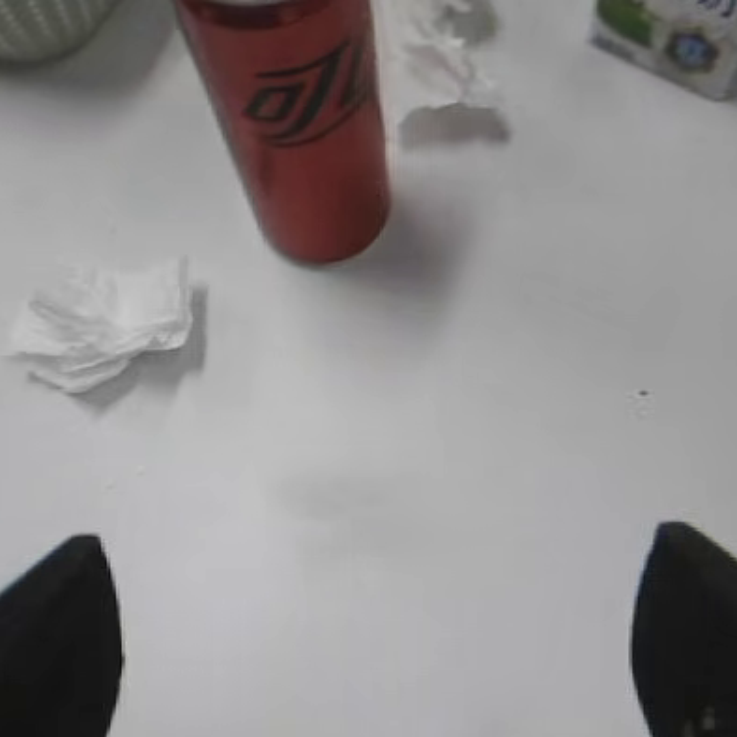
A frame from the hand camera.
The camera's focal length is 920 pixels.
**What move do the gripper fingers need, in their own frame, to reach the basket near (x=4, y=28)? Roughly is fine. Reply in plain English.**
You'd move 15 cm left, 6 cm up and 31 cm forward.

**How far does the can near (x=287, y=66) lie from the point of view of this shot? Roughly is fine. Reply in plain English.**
Estimated at 25 cm.

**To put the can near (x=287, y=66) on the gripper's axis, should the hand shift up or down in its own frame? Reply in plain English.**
For pointing at the can near (x=287, y=66), the required vertical shift in the gripper frame is up.

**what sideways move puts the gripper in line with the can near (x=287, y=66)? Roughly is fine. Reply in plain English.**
Roughly 2 cm left for the can near (x=287, y=66).

